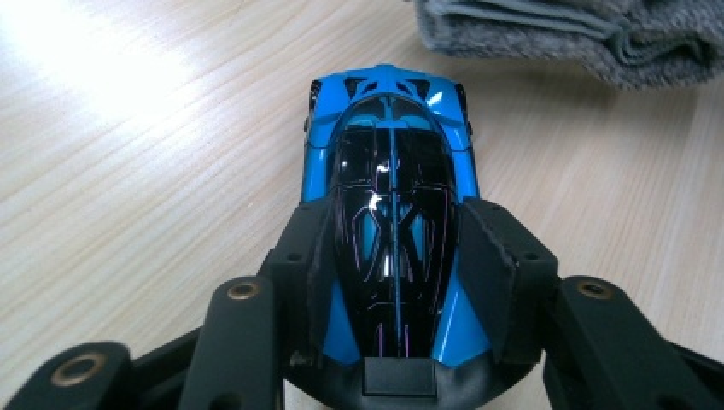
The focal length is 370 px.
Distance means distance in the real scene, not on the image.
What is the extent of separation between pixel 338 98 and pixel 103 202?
106 millimetres

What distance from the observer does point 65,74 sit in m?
0.20

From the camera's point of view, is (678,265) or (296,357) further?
(678,265)

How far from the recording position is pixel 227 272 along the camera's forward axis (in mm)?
136

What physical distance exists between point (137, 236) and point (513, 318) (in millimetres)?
137

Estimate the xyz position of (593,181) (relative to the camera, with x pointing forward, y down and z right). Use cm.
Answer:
(16.6, -1.1, 10.4)

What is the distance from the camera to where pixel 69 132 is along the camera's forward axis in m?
0.17

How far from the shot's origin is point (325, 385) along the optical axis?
7.7cm

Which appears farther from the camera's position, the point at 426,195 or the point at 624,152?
the point at 624,152

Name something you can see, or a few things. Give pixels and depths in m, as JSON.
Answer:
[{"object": "blue toy car", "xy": [388, 161], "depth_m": 0.107}]

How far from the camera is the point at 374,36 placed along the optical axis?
0.22m

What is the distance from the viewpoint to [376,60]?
0.21 m

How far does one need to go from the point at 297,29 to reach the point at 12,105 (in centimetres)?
15.1

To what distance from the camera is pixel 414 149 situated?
113 millimetres

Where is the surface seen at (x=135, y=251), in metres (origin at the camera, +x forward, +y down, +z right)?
(0.140, 0.018, -0.086)

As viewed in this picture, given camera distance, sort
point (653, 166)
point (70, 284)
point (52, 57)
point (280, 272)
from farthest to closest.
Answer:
point (52, 57), point (653, 166), point (70, 284), point (280, 272)

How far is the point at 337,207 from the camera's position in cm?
10.1

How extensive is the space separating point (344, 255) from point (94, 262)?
10.4 centimetres
